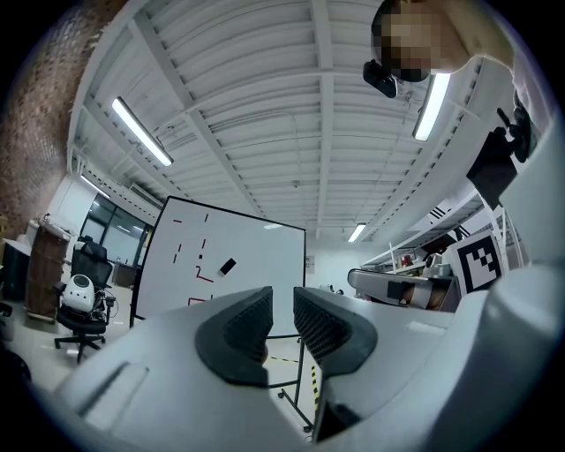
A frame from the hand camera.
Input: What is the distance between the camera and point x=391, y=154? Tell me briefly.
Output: About 149 cm.
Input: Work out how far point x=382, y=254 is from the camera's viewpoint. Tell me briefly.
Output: Point x=382, y=254 sits about 264 cm away.
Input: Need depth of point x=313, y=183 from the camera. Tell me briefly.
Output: 232 cm, roughly.
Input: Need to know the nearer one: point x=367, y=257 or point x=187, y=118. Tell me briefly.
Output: Point x=187, y=118 sits closer.
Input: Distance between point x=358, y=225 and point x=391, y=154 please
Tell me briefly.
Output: Estimated: 164 cm.
